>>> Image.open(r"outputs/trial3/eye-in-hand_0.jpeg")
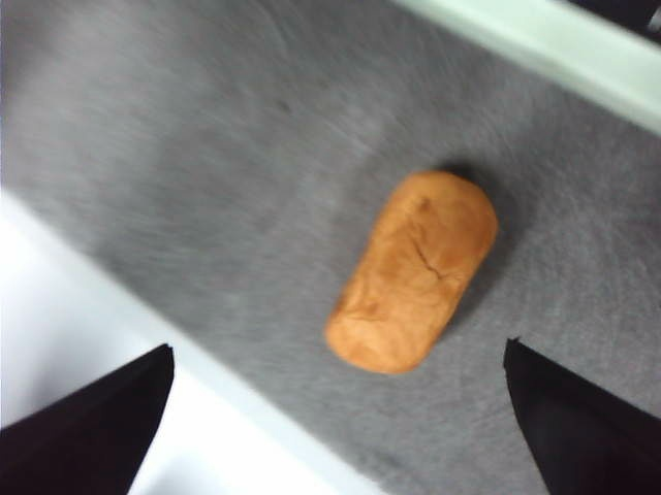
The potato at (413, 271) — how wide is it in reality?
4.3 cm

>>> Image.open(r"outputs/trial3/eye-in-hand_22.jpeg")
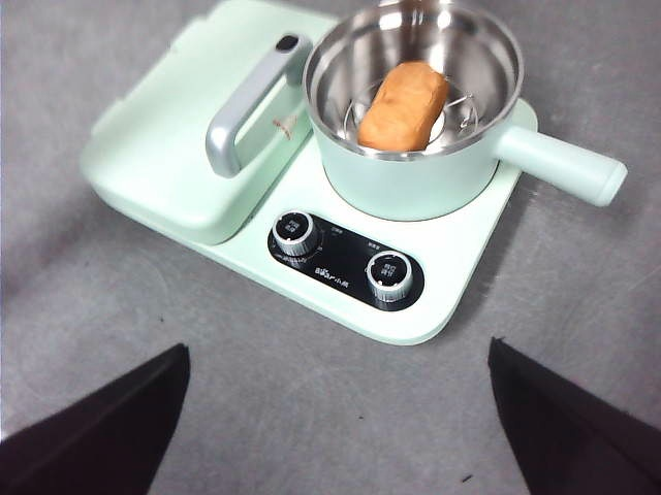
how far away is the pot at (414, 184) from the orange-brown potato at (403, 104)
5.7 cm

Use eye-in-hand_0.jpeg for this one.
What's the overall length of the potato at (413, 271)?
8.9 cm

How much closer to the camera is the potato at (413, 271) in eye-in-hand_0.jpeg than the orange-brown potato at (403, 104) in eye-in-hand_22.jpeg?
14.5 cm

